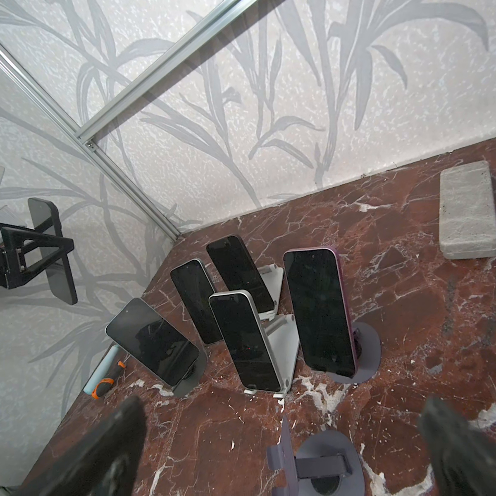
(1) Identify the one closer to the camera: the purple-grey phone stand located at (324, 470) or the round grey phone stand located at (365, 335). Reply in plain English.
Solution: The purple-grey phone stand is closer to the camera.
